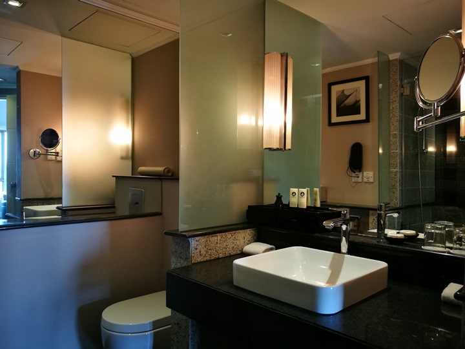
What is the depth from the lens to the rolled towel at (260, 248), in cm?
182.5
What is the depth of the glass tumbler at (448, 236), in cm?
143.0
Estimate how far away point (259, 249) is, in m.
1.800
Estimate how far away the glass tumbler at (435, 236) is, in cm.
135.5
